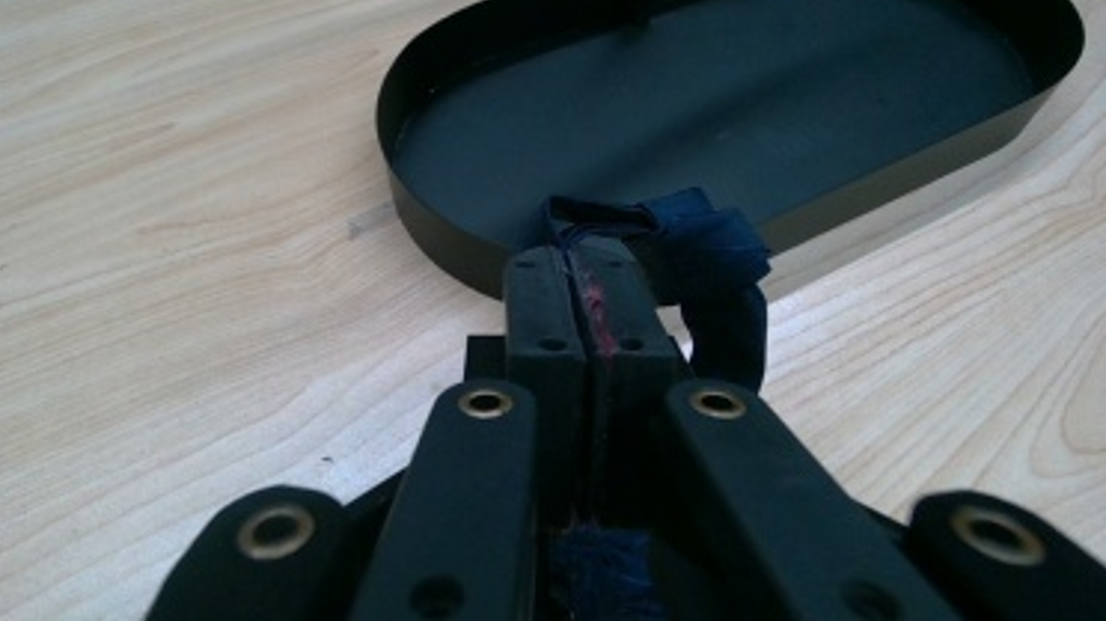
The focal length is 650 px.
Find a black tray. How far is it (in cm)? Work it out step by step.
Pixel: (789, 63)
Edge pixels: (391, 165), (1077, 17)
Apparent size = √((1077 − 391)² + (165 − 17)²) = 702 px
Real size ≈ 28.5 cm
Depth = focal length × real size / apparent size = 650 × 28.5 / 702 = 26.4 cm
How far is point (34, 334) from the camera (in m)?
0.217
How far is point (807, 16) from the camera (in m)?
0.313
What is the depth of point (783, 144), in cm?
25.9
